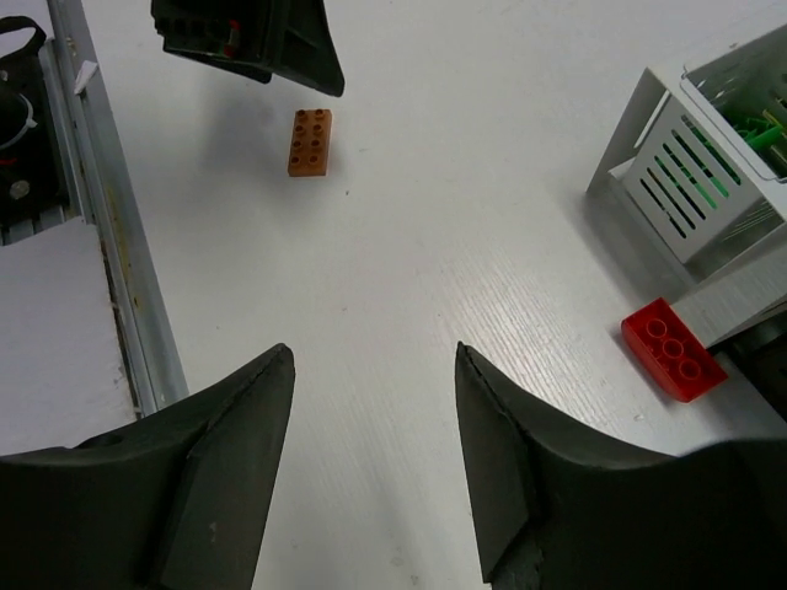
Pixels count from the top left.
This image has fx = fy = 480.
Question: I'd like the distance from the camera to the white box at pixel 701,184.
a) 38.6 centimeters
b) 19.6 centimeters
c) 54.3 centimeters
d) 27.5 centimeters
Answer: d

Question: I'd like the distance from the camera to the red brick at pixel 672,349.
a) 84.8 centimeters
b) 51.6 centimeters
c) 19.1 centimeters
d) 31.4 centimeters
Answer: d

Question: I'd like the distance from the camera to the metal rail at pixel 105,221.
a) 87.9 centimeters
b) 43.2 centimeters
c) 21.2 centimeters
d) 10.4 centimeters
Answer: b

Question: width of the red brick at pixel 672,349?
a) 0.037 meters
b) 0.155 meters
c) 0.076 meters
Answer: a

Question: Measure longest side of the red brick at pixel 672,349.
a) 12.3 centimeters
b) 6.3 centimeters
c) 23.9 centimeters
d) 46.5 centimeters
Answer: b

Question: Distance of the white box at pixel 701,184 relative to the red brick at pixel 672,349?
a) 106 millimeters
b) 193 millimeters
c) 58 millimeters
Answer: a

